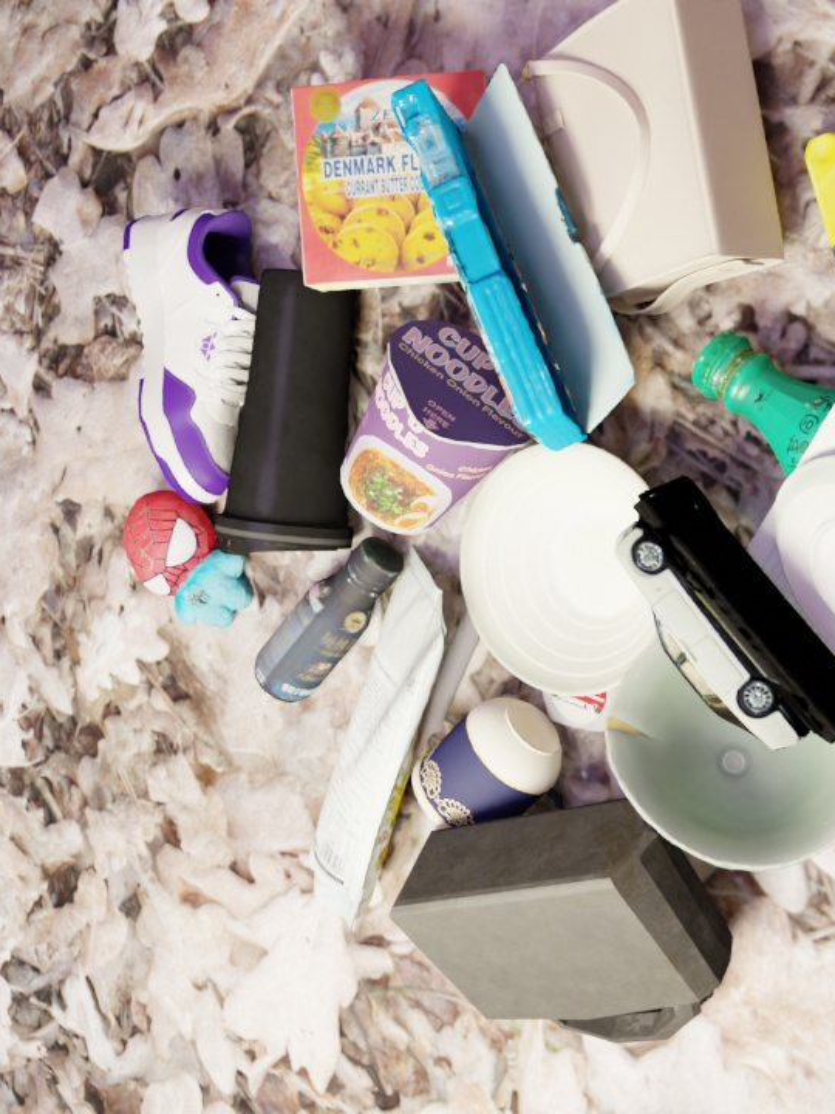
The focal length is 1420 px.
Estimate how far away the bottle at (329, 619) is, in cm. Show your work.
Endpoints: (391, 543), (269, 693)
Actual span ≈ 15.4 cm
Span in the image = √((391 − 269)² + (693 − 543)²) = 193 px
Depth = focal length × actual span ÷ span in the image = 1420 × 15.4 ÷ 193 = 113.3 cm
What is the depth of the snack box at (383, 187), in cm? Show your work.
Endpoints: (389, 77), (389, 286)
Actual span ≈ 15.1 cm
Span in the image = 286 − 77 = 209 px
Depth = focal length × actual span ÷ span in the image = 1420 × 15.1 ÷ 209 = 102.6 cm
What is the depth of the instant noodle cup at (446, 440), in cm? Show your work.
Endpoints: (342, 488), (491, 361)
Actual span ≈ 14.1 cm
Span in the image = √((491 − 342)² + (488 − 361)²) = 196 px
Depth = focal length × actual span ÷ span in the image = 1420 × 14.1 ÷ 196 = 102.2 cm
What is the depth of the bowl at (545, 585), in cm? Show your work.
Endpoints: (576, 443), (576, 695)
Actual span ≈ 17.7 cm
Span in the image = 695 − 443 = 252 px
Depth = focal length × actual span ÷ span in the image = 1420 × 17.7 ÷ 252 = 99.7 cm
